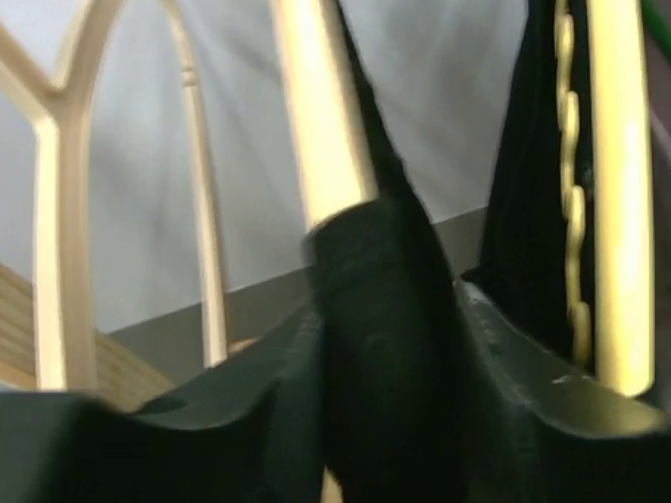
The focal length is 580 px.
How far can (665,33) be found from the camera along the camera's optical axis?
0.26m

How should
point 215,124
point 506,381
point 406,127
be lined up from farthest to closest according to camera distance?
point 406,127 → point 215,124 → point 506,381

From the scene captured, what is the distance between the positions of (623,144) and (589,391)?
0.226ft

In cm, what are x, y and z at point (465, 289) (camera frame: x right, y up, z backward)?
(3.1, -0.9, -13.6)

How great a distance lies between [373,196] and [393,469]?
56 millimetres

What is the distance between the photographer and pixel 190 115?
0.48 meters

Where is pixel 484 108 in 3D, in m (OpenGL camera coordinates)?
(0.148, 0.142, -0.553)

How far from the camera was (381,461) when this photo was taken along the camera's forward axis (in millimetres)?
114

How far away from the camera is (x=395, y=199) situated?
0.13 meters

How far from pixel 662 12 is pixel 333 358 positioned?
0.844ft

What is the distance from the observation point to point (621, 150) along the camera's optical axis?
12.2 centimetres

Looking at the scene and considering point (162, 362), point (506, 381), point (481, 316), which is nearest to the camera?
point (506, 381)

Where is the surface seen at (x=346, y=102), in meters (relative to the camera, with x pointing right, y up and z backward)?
(0.003, 0.034, -0.132)

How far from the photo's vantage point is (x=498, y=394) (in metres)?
0.08

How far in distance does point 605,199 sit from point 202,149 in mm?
437

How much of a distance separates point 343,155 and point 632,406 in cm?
7.8

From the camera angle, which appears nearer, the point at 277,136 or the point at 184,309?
the point at 277,136

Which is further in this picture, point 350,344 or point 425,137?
point 425,137

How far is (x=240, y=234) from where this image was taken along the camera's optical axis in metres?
0.63

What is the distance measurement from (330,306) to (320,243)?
0.01 metres

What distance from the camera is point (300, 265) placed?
0.70 metres

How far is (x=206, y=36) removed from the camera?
0.43m
